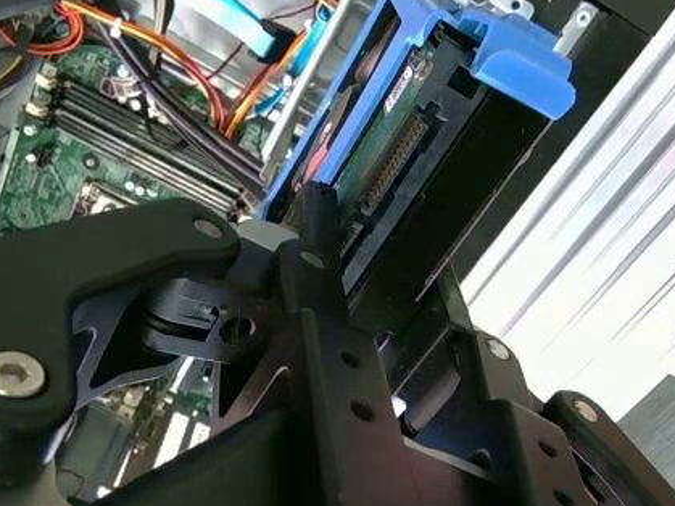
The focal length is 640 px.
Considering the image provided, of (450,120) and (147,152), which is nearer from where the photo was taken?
(450,120)

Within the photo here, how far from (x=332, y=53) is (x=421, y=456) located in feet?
0.70

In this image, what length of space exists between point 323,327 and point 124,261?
3.0 centimetres

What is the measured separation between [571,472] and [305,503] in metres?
0.04

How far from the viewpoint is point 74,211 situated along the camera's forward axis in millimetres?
444

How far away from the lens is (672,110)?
42.1cm

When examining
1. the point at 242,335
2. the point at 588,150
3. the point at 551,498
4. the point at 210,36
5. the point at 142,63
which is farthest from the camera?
the point at 588,150

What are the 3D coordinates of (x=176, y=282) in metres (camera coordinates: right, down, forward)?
(-0.026, 0.005, 0.102)

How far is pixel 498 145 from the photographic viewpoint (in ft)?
0.40

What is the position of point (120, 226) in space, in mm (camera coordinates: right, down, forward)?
(-34, -4, 99)

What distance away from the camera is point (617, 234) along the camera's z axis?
18.12 inches

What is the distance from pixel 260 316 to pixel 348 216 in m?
0.04

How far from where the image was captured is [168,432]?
49.3 cm

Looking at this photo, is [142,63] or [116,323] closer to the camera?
[116,323]

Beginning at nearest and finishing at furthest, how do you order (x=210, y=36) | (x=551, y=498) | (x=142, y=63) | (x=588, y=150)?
(x=551, y=498)
(x=142, y=63)
(x=210, y=36)
(x=588, y=150)

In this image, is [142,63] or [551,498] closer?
[551,498]

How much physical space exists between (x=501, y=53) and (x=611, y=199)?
0.37 meters

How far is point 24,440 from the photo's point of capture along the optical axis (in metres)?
0.06

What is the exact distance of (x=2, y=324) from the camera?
0.07 m

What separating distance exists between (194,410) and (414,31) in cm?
44.5

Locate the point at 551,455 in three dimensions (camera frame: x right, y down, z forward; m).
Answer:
(0.032, 0.030, 0.093)

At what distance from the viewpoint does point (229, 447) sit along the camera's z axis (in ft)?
0.25

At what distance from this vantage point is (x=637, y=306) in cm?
48.5
